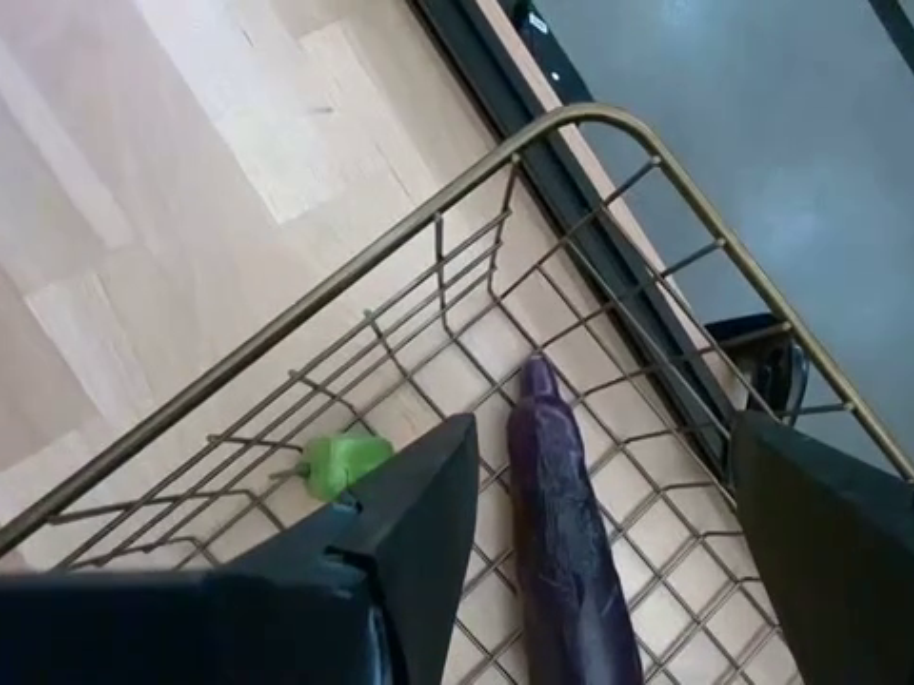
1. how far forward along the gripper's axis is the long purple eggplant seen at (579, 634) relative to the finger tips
About 80 mm
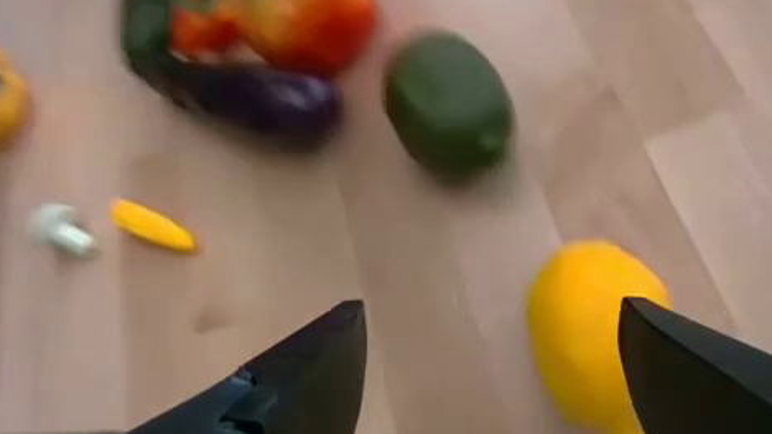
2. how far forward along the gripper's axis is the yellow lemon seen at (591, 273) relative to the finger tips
About 66 mm
